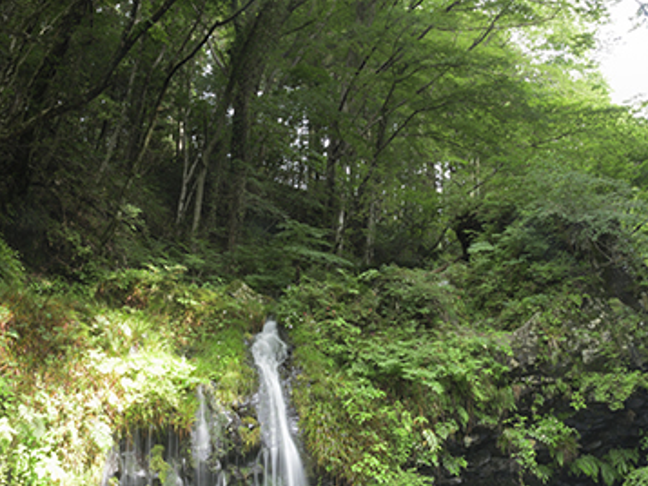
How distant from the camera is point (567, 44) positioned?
1543cm

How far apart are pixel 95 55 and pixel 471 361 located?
30.7ft

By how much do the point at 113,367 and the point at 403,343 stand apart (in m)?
4.06

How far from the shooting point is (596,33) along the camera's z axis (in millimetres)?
14516

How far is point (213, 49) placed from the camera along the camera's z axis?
18032 millimetres

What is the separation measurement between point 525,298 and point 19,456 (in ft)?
25.3

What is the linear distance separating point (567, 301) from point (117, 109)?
914cm

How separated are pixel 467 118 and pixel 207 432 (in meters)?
10.2

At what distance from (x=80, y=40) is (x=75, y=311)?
6.56 meters

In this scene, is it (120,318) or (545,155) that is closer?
(120,318)

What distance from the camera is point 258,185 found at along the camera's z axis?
1648cm

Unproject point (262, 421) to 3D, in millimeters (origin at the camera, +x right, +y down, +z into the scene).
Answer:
(-782, 2255, 8507)

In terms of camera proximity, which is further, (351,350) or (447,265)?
(447,265)

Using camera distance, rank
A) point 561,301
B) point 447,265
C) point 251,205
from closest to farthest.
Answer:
point 561,301
point 447,265
point 251,205

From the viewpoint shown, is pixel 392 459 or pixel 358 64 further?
pixel 358 64

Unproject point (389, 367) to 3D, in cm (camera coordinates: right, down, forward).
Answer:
(85, 167, 922)

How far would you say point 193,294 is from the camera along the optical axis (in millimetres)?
10061

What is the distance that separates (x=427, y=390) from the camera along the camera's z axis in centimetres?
920

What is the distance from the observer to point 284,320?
10343mm

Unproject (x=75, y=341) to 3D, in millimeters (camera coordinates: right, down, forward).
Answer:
(-3009, 1196, 8009)

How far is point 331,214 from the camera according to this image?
16.8 metres

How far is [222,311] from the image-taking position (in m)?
9.94

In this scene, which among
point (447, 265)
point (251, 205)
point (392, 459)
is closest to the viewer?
point (392, 459)
